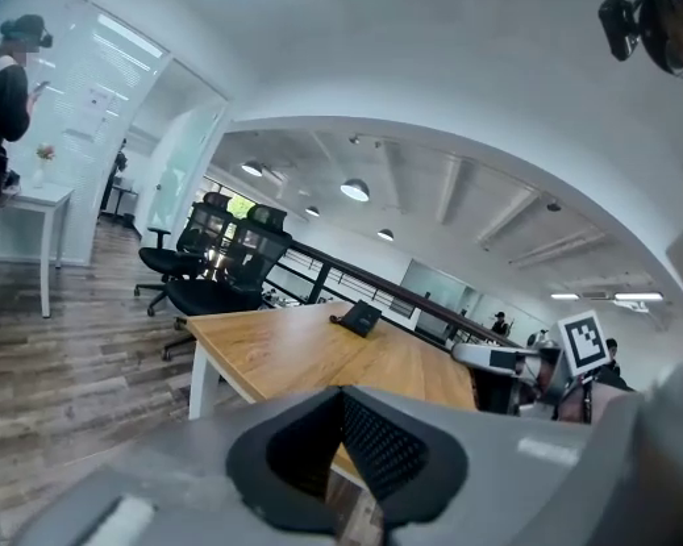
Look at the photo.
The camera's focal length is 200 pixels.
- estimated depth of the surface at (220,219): 166 cm
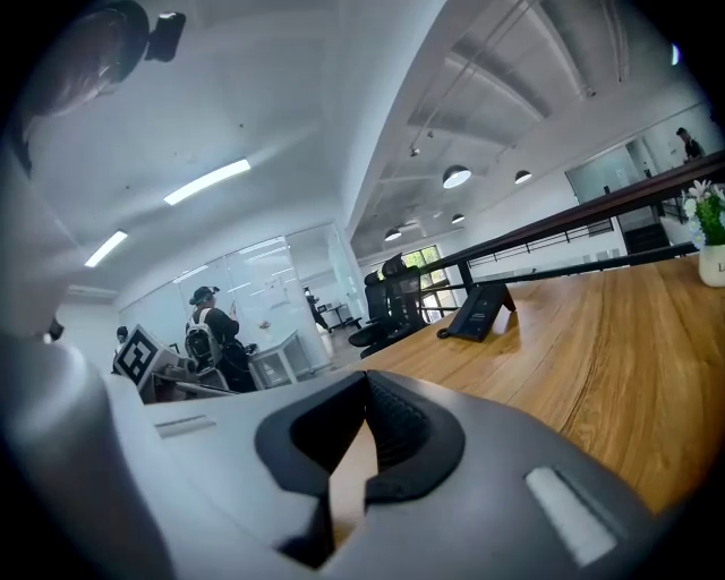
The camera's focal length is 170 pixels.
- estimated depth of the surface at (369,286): 229 cm
